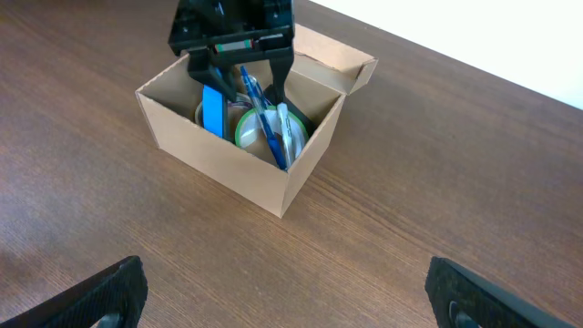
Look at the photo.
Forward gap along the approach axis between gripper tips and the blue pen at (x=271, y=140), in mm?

253

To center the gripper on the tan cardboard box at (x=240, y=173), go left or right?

left

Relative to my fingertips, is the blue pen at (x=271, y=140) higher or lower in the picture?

higher

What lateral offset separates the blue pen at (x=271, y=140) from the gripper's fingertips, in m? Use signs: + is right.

-0.02

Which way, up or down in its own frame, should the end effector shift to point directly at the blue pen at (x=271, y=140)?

down

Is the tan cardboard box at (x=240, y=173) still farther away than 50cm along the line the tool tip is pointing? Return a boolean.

false

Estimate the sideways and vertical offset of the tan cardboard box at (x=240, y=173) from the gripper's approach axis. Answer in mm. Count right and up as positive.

-56, -76

